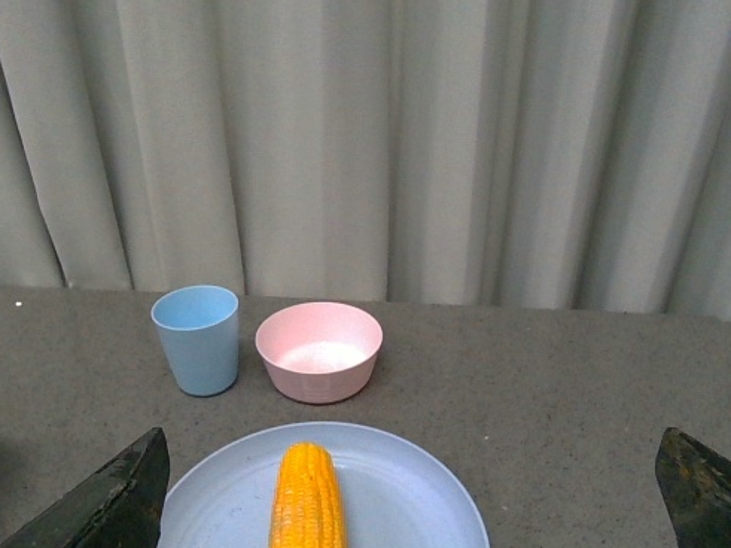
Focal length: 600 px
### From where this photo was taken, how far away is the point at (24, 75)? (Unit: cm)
58.6 centimeters

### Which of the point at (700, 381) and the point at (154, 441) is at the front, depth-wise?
The point at (154, 441)

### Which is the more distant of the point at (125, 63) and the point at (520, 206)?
The point at (520, 206)

